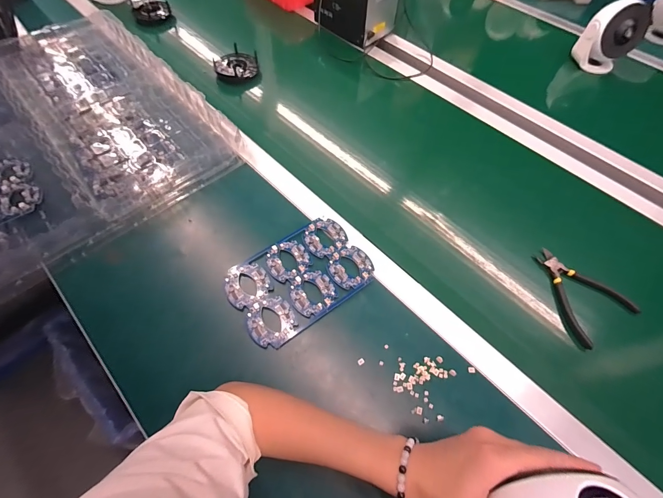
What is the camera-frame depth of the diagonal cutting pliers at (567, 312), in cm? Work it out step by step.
Opposite edges: (534, 257), (640, 312)
Actual size parallel to the image plane ≈ 17.8 cm
Apparent size = √((640 − 534)² + (312 − 257)²) = 119 px
Focal length ≈ 320 px
Distance = focal length × actual size ÷ apparent size = 320 × 17.8 ÷ 119 = 47.9 cm
